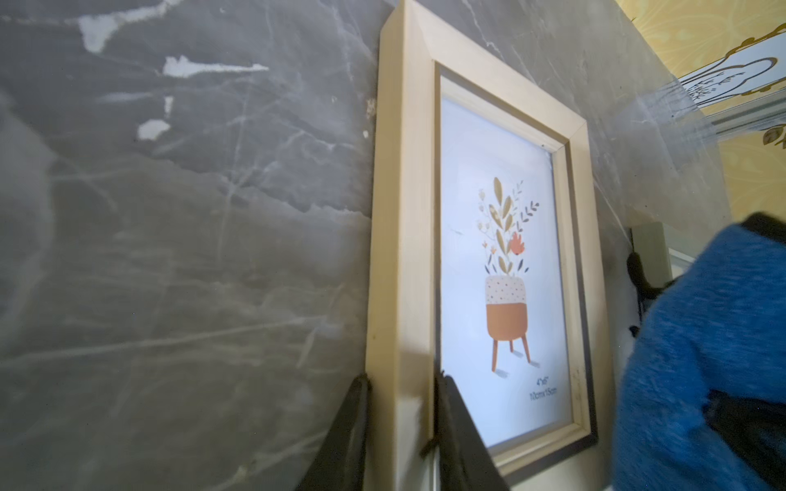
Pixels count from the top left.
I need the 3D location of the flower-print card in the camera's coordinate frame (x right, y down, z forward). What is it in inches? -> 2.0, 1.8, 5.0
